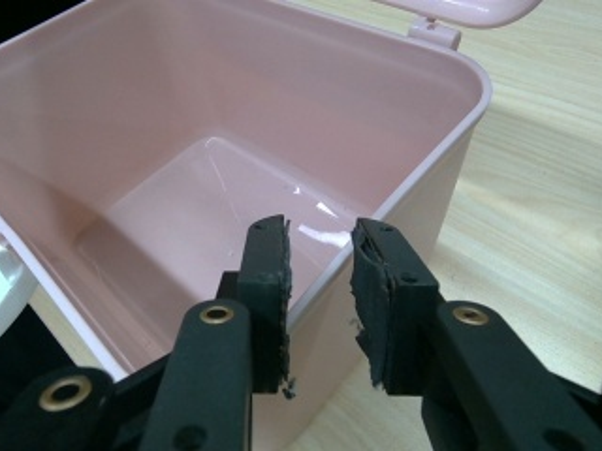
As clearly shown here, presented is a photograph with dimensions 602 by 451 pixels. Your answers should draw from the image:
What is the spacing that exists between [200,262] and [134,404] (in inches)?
8.08

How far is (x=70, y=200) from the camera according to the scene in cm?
26.9

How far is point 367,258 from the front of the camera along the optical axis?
8.5 centimetres

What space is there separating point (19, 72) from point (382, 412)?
258 mm

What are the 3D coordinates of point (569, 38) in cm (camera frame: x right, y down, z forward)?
(24.0, -16.8, 37.3)

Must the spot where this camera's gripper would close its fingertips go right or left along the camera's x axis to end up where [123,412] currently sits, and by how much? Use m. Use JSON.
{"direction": "left", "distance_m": 0.032}

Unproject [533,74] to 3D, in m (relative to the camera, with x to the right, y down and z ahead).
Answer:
(0.194, -0.127, 0.348)

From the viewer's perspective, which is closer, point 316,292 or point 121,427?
point 121,427

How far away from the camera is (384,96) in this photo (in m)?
0.190

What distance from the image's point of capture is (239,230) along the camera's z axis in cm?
27.7

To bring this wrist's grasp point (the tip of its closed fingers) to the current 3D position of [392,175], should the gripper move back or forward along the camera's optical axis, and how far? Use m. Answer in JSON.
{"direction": "forward", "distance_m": 0.111}

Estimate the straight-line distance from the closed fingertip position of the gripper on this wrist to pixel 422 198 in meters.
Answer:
0.045

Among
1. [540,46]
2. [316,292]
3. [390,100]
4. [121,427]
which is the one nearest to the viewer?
[121,427]

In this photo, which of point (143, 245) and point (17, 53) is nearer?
point (17, 53)

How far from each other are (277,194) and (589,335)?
0.200 meters

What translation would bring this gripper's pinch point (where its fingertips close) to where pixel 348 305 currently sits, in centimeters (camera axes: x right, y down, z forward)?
(1.0, 1.8, 1.5)

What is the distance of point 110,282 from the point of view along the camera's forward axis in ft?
0.854

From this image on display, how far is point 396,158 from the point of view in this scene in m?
0.211

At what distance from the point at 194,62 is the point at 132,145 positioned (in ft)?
0.240

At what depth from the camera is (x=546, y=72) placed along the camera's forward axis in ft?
1.140

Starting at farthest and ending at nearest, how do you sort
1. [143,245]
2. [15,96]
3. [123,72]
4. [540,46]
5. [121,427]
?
1. [540,46]
2. [143,245]
3. [123,72]
4. [15,96]
5. [121,427]

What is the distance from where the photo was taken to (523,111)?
12.66 inches

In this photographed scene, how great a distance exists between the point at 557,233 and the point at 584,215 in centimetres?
2.4

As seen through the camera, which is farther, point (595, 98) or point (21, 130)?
point (595, 98)

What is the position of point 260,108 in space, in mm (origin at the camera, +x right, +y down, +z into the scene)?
(-27, -78, 270)

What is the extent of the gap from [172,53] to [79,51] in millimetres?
60

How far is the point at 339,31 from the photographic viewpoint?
184 millimetres
